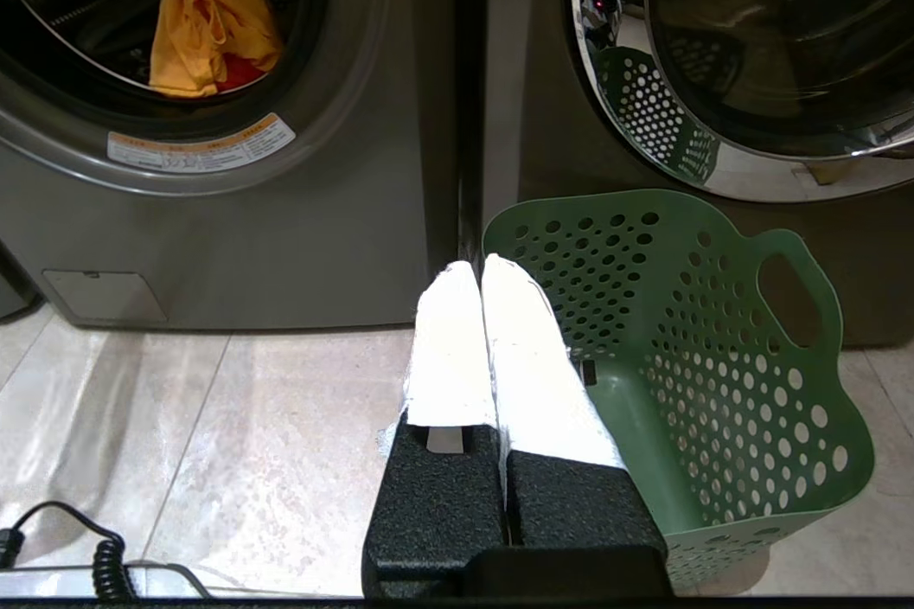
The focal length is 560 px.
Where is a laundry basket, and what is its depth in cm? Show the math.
Location: (731, 417)
Edge pixels: (615, 192), (803, 525)
Span in pixels = sqrt((803 - 615)**2 + (525 - 192)**2) = 382 px
Physical span ~ 39.0 cm
Distance = focal length * physical span / span in pixels = 560 * 39.0 / 382 = 57.2 cm
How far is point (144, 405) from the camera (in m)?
0.888
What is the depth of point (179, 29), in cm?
73.4
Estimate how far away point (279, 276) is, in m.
0.856
